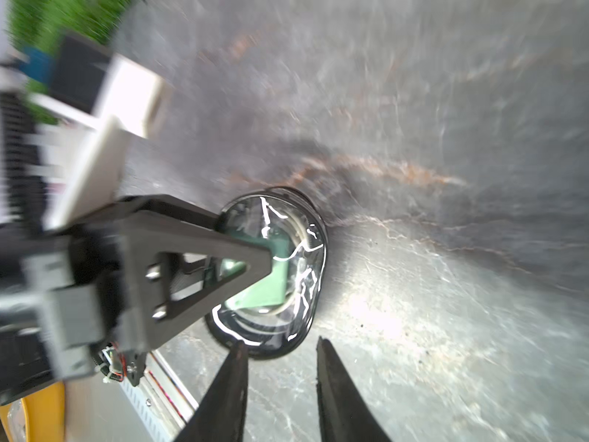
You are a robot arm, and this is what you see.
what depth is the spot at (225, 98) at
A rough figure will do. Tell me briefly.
21 cm from the camera.
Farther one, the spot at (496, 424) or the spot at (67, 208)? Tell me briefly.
the spot at (496, 424)
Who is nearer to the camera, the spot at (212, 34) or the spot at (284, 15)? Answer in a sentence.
It looks like the spot at (284, 15) is nearer.
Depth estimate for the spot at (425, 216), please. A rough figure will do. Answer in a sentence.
The camera is 15 cm from the spot at (425, 216).
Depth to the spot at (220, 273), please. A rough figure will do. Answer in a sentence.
That's 15 cm.
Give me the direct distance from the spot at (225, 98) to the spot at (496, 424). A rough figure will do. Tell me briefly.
approx 27 cm
